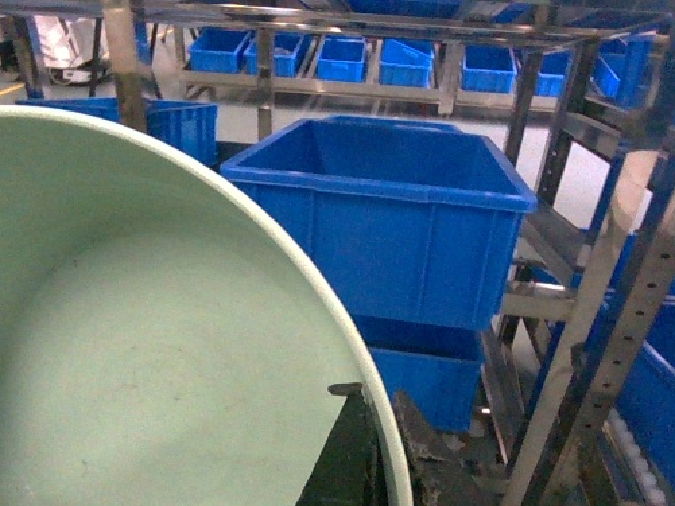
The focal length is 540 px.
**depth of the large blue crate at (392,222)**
Somewhere near 24.0 in.

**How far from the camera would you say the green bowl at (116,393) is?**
The green bowl at (116,393) sits about 4.8 in away.

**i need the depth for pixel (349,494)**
Estimated at 2.7 in.

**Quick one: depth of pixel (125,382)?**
Close to 4.8 in.

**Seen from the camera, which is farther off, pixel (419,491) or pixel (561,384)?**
Pixel (561,384), I'd say.

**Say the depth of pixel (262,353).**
4.3 in from the camera.

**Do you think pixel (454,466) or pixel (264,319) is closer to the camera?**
Pixel (454,466) is closest.

